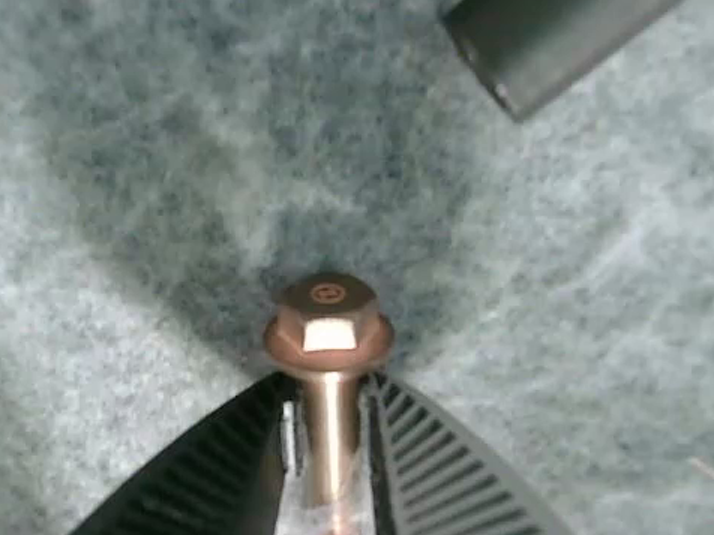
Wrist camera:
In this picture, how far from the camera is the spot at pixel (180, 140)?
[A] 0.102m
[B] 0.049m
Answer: [A]
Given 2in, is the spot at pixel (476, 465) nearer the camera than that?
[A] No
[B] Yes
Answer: [A]
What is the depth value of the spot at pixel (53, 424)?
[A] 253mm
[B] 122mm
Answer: [B]
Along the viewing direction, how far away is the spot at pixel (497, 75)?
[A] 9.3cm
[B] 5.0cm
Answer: [A]
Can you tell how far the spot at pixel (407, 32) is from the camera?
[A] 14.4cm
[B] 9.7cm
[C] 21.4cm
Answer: [B]
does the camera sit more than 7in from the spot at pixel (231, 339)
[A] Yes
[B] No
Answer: [B]
